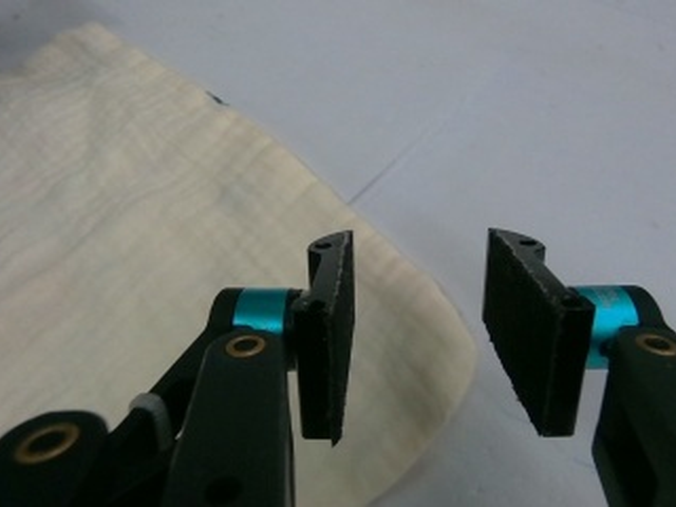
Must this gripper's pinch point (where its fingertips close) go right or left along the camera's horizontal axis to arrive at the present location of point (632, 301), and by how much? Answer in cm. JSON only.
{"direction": "right", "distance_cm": 3.2}

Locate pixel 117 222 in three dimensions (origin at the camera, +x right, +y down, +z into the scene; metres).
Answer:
(-0.089, -0.012, 0.194)

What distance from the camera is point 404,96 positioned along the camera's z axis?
7.79 inches

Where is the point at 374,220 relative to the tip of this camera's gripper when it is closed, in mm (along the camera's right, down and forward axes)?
(-4, -18, 57)

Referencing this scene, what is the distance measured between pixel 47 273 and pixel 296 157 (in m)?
0.107

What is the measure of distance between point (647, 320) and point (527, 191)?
0.324 feet

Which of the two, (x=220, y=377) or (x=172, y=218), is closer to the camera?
(x=220, y=377)

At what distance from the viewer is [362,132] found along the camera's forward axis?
192 mm

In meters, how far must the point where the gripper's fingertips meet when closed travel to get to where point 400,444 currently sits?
0.051

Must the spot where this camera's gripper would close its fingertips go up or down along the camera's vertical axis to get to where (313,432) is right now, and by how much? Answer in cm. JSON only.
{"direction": "down", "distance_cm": 2.3}

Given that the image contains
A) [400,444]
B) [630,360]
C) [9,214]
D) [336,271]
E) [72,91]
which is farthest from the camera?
[72,91]

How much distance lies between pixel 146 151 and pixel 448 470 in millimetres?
180

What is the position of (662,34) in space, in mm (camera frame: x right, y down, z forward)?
(140, -94, 186)

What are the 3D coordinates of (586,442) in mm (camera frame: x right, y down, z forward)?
(67, 51, 119)

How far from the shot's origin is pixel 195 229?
184 millimetres

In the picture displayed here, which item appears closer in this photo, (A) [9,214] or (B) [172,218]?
(B) [172,218]

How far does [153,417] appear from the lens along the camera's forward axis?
64 millimetres

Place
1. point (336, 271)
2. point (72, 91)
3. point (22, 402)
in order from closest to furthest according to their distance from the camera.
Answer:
point (336, 271) → point (22, 402) → point (72, 91)

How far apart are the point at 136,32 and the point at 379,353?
0.234m

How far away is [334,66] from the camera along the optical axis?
8.54 inches

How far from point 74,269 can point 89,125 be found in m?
0.083

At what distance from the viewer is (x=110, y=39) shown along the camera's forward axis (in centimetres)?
26.6

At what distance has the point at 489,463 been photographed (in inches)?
4.80

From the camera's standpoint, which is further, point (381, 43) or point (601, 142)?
point (381, 43)

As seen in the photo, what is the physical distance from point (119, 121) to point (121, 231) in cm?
6.7

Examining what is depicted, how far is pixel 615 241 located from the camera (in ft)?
0.476

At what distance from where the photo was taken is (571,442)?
0.393ft
